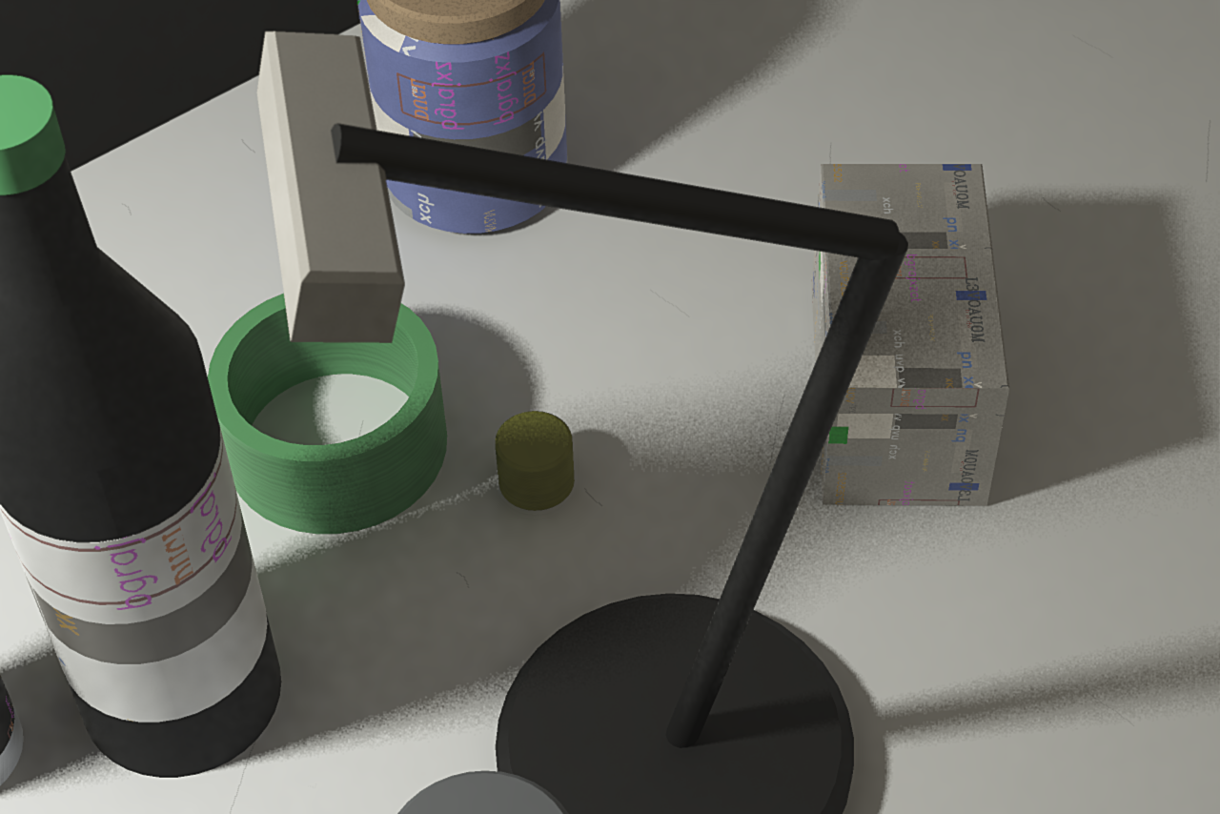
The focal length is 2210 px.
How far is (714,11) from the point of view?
1.08 m

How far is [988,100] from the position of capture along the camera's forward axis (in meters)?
1.04

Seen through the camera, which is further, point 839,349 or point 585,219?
point 585,219

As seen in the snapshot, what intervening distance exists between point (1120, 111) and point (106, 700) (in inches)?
21.38

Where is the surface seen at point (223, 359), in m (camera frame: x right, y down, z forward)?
(-0.155, -0.019, 0.885)

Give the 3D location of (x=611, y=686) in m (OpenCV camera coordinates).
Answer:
(0.001, 0.104, 0.821)

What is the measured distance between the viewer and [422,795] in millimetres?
680

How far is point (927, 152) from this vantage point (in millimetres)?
1020

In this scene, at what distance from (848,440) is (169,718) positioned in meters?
0.28

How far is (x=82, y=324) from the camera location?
656mm

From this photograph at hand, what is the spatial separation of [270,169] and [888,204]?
0.38 m

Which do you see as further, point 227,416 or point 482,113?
point 482,113

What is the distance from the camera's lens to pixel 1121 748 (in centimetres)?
82.1

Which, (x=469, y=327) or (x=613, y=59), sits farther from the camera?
(x=613, y=59)

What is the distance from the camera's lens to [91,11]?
127.1 cm

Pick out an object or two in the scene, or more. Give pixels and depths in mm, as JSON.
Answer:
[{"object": "box", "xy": [918, 344], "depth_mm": 847}, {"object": "cylinder", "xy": [535, 460], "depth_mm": 875}]

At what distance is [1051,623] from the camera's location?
33.72 inches

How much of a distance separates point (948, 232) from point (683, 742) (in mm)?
235
